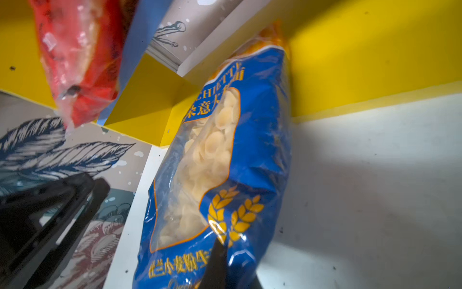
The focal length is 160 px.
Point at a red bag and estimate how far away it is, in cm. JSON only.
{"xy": [77, 26], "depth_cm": 8.4}
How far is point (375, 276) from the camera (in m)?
0.090
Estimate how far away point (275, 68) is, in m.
0.136
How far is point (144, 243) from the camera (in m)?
0.139
